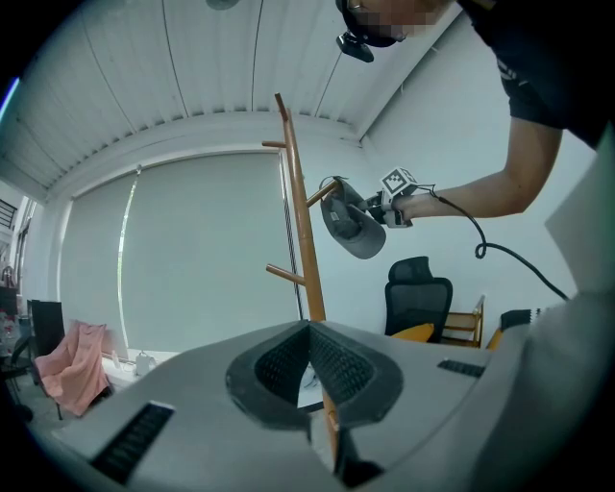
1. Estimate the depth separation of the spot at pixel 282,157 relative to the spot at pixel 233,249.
Roughly 0.31 metres.
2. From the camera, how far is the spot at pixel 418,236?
Roughly 1.27 metres.
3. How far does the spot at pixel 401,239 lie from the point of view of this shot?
Roughly 1.47 metres.
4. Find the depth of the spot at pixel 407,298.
Roughly 0.88 metres.
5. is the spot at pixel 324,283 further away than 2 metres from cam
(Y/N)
N.
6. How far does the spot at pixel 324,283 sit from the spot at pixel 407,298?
Roughly 0.64 metres.
